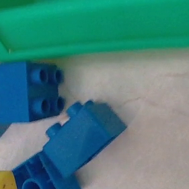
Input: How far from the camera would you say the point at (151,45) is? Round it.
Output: 11 centimetres
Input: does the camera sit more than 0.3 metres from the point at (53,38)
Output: nope
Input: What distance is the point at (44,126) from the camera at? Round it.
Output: 17 centimetres
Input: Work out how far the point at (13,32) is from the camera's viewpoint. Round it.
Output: 12 centimetres
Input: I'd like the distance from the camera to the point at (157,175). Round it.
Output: 14 centimetres
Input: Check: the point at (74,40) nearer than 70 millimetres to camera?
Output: nope
